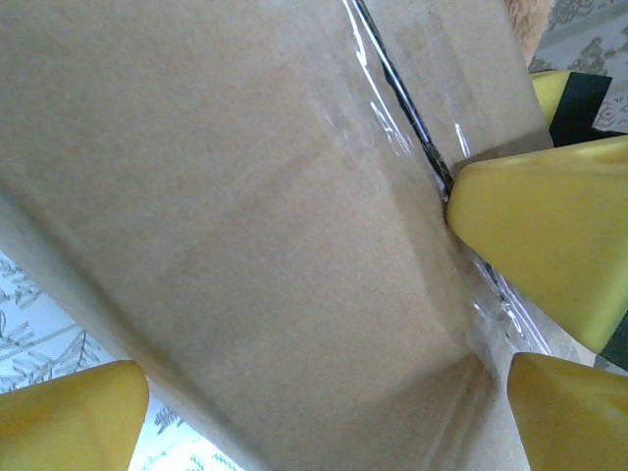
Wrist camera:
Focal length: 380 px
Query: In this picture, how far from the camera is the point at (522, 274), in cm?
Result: roughly 7.9 centimeters
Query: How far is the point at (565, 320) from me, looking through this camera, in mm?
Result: roughly 73 millimeters
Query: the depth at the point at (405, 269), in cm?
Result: roughly 8.8 centimeters
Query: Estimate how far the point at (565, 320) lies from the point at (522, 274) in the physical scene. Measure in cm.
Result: roughly 1.1 centimeters
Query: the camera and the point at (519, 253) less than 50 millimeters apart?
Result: no
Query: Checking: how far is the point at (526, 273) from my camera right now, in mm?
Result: roughly 78 millimeters
